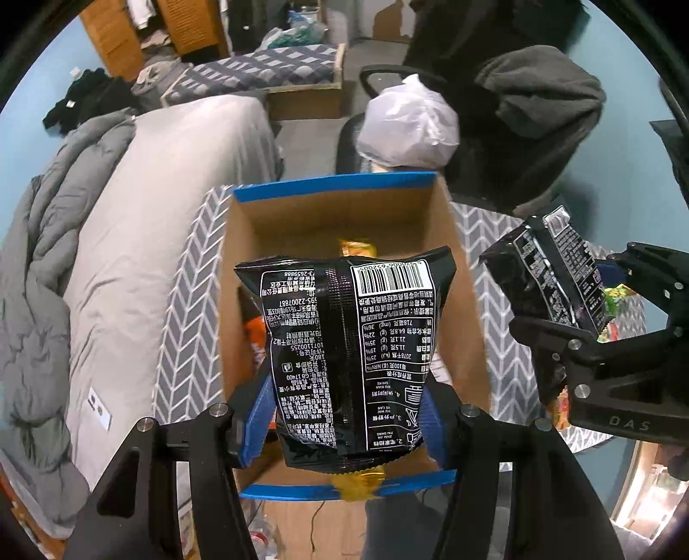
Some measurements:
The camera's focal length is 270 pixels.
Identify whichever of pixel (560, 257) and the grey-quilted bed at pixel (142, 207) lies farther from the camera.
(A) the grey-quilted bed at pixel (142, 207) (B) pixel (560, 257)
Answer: (A) the grey-quilted bed at pixel (142, 207)
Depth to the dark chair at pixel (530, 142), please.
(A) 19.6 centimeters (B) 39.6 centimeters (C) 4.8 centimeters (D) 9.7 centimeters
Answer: (B) 39.6 centimeters
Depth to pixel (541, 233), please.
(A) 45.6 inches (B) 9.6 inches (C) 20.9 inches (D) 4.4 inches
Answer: (D) 4.4 inches
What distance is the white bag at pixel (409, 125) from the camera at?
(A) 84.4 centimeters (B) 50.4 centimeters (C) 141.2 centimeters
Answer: (B) 50.4 centimeters
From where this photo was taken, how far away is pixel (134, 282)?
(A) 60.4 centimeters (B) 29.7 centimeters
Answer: (A) 60.4 centimeters
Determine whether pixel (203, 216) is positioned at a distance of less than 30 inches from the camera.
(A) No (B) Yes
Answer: (B) Yes
